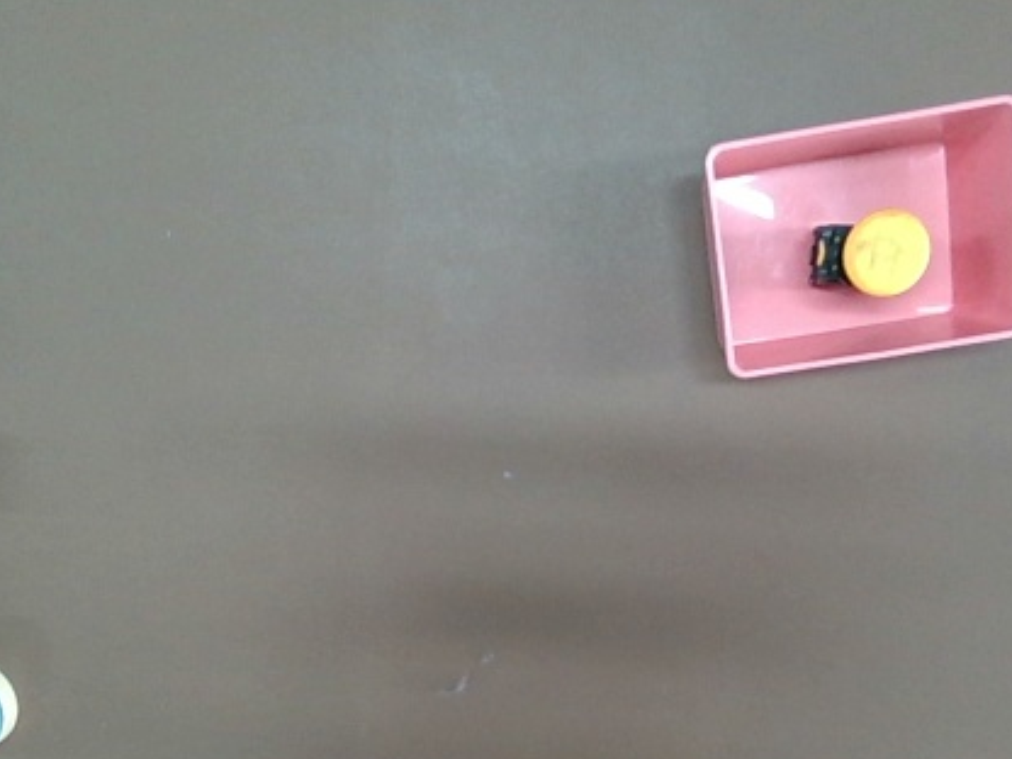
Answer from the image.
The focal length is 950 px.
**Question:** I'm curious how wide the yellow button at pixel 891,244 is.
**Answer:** 3.9 centimeters

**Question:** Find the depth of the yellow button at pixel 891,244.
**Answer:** 42.9 centimeters

